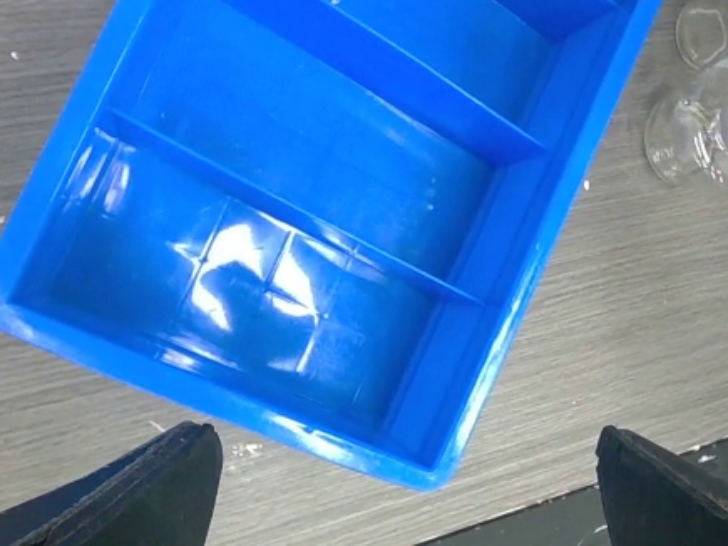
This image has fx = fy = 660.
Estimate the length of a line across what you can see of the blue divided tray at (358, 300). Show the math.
Actual size ≈ 19.7 cm
Edges: (103, 35), (556, 235)
Size in the image = √((556 − 103)² + (235 − 35)²) = 495 px
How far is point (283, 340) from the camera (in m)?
0.345
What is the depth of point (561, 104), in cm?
33.4
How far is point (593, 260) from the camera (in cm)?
41.1
